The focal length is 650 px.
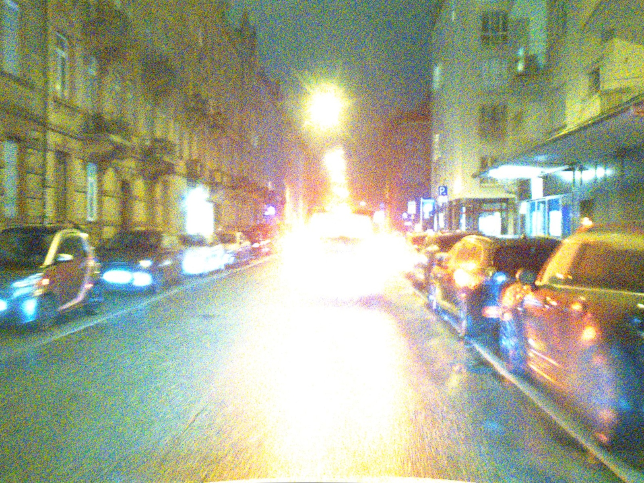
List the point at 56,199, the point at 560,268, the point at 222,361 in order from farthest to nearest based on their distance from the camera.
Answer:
the point at 56,199 > the point at 222,361 > the point at 560,268

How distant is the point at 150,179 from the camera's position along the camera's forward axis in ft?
99.7

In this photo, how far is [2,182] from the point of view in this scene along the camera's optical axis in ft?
55.6

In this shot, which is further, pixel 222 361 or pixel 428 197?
pixel 428 197

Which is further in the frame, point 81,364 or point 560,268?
point 81,364

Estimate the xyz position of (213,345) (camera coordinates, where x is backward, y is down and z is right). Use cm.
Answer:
(-846, 130, -142)

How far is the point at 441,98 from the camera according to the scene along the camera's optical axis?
50.3m

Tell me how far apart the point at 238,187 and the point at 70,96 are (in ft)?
95.3

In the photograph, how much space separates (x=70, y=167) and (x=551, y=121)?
1618cm

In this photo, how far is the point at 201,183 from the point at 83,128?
40.7 ft

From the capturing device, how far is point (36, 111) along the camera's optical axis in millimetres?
18863

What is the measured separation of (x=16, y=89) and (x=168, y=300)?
27.2 feet

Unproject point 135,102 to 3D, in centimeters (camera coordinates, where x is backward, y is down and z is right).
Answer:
(-2810, -577, -811)

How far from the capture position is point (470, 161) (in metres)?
41.1

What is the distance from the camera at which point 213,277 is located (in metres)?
20.3

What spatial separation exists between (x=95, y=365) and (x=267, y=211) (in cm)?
5889

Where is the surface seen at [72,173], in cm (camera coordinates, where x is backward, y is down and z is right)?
(-2148, -215, -832)

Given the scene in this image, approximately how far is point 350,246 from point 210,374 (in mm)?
6890

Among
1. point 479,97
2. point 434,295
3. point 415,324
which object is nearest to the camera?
point 415,324

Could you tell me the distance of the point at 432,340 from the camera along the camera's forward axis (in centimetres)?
917

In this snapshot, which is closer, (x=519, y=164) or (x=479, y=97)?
(x=519, y=164)

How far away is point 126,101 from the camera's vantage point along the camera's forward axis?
86.9ft

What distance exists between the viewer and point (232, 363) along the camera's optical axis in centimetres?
733
